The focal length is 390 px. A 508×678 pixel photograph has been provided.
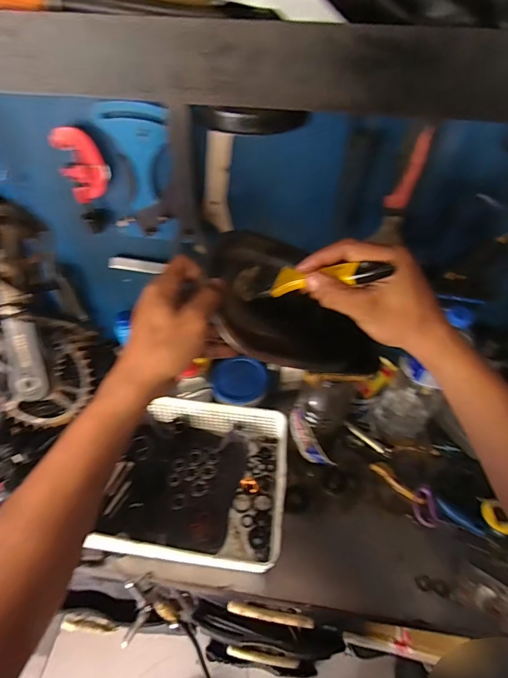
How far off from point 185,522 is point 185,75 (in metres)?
0.591

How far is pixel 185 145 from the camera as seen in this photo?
50.1cm

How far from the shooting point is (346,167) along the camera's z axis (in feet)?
1.657

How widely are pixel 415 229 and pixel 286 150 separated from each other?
23.1 cm

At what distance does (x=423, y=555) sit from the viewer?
60.3 centimetres

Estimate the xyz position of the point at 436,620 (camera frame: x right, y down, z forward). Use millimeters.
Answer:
(260, 401, 558)

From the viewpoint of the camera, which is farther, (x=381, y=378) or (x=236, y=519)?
(x=381, y=378)

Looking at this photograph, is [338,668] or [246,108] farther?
[338,668]

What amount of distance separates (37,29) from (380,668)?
5.040 feet

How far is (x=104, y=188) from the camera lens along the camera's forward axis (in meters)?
0.562

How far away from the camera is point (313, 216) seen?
0.567 m

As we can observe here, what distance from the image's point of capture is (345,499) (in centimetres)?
67.1

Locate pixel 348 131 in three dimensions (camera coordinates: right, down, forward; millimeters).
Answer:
(114, -250, 471)

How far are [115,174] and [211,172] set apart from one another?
136mm

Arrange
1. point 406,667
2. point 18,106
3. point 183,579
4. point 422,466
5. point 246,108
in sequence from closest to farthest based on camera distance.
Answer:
1. point 246,108
2. point 18,106
3. point 183,579
4. point 422,466
5. point 406,667

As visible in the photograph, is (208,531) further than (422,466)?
No

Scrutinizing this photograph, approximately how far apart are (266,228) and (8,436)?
0.568m

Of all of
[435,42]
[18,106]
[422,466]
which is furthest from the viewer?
[422,466]

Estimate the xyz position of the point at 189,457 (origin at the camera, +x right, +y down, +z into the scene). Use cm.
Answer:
(-11.6, 21.3, 70.1)

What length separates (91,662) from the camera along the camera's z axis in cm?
115.7

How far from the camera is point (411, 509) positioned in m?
0.645

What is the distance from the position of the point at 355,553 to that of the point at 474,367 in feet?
1.401

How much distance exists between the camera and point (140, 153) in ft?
1.737
